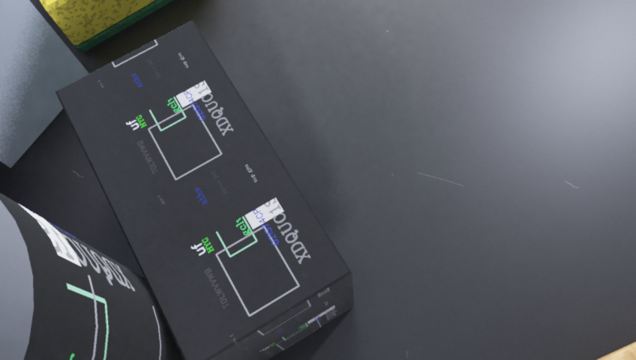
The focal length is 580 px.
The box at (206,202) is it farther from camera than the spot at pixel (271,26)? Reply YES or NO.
NO
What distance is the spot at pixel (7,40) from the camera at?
25.3cm
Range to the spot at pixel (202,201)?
20.4cm
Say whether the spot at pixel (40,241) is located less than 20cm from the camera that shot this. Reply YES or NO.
YES
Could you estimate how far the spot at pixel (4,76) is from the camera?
26.1cm
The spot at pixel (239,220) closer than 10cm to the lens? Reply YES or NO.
NO
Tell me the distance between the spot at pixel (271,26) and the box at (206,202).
14.6cm
